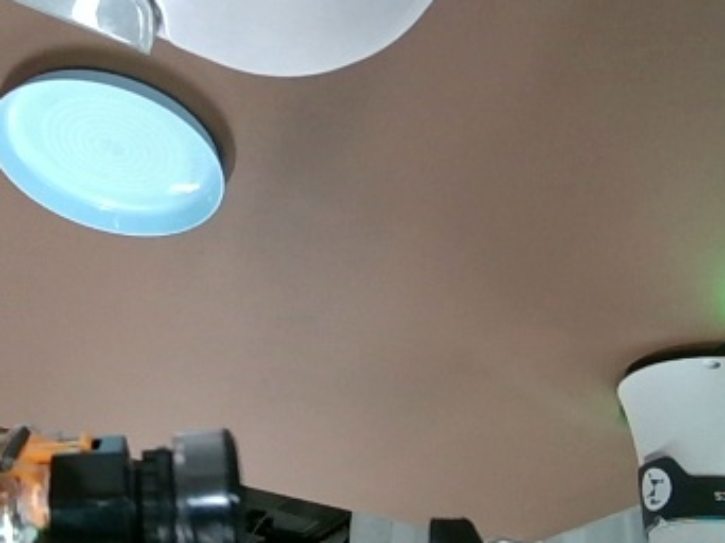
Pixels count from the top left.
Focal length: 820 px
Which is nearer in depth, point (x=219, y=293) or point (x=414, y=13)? point (x=414, y=13)
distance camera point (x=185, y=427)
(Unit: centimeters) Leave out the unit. 113.4
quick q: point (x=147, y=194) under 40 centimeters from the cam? no
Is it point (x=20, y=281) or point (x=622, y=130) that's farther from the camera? point (x=20, y=281)
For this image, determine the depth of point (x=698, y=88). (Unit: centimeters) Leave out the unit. 53.2
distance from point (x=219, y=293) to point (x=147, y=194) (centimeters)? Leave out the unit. 17.1
